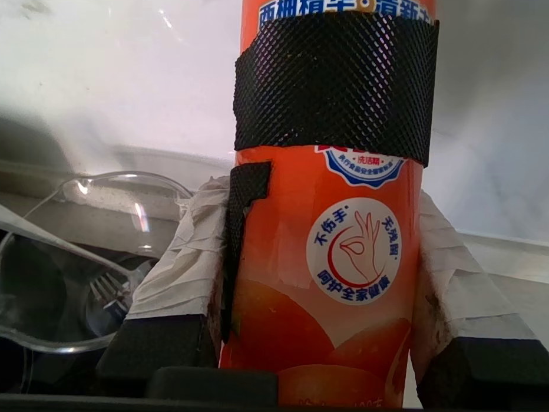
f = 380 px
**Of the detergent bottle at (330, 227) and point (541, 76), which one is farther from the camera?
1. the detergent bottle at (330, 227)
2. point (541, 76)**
2. point (541, 76)

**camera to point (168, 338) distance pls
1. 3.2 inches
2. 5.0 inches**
1. 3.2 inches

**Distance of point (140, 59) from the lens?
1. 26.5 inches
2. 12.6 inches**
2. 12.6 inches

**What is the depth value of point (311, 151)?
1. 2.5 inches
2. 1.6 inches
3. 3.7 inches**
3. 3.7 inches

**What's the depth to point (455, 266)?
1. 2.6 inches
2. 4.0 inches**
2. 4.0 inches

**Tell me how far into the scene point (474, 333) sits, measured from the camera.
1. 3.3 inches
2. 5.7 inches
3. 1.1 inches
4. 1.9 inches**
1. 3.3 inches

